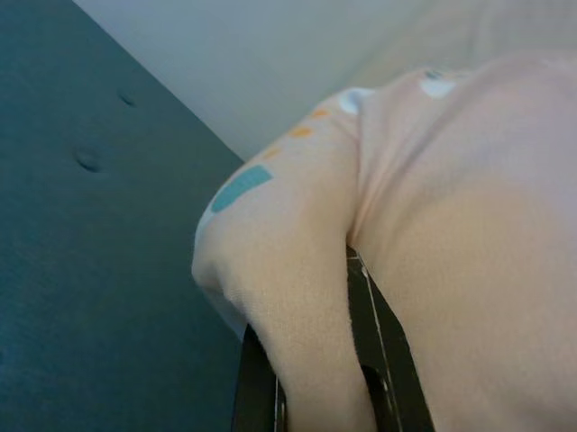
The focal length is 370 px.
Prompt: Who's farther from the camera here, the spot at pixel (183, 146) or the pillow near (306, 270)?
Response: the spot at pixel (183, 146)

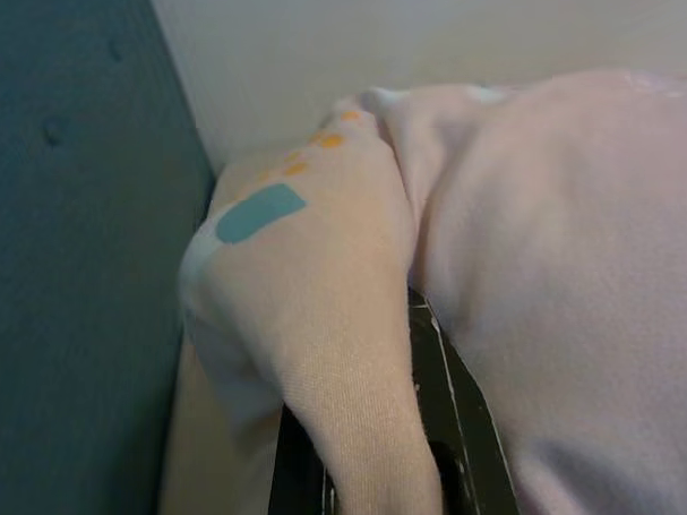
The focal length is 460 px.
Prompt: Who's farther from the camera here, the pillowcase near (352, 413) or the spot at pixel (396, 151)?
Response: the spot at pixel (396, 151)

